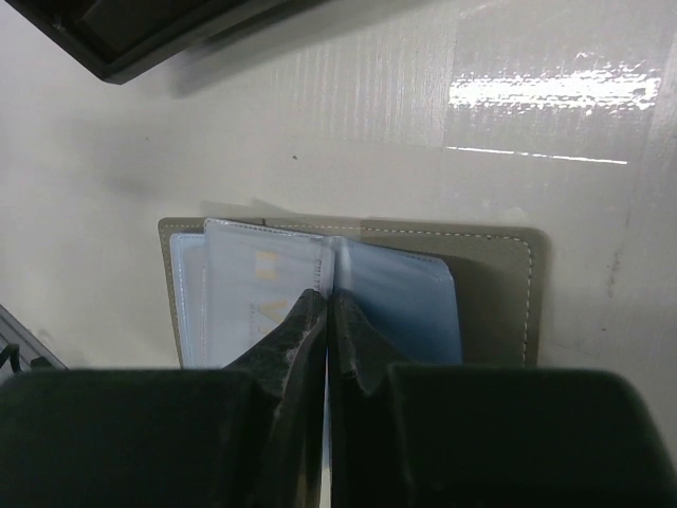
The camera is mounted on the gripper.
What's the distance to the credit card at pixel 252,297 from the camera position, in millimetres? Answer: 177 mm
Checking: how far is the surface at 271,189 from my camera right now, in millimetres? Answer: 168 mm
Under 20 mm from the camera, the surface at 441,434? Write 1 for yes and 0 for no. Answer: 0
